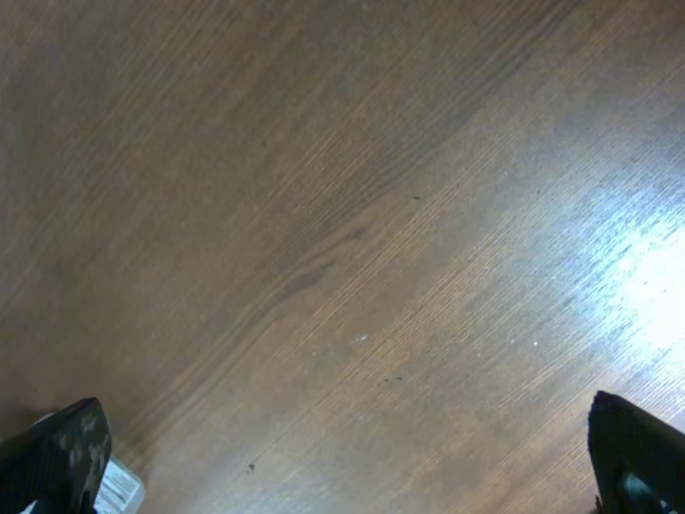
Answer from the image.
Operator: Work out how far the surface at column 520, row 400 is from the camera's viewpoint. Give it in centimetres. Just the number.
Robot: 37.8
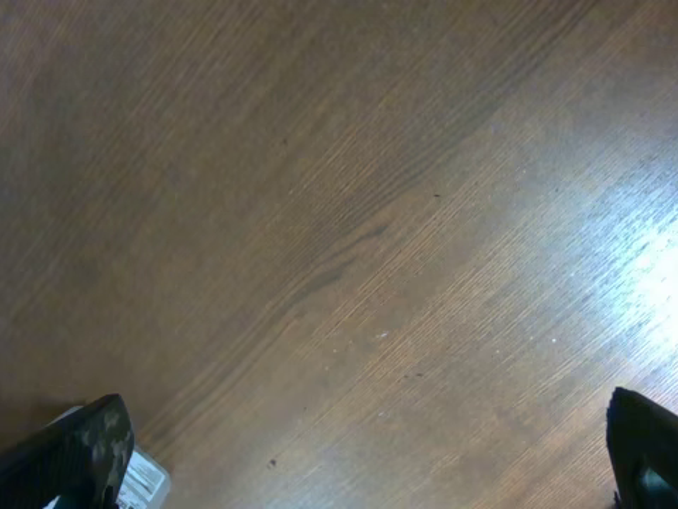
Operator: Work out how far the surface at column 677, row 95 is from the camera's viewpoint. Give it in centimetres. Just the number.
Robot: 31.2
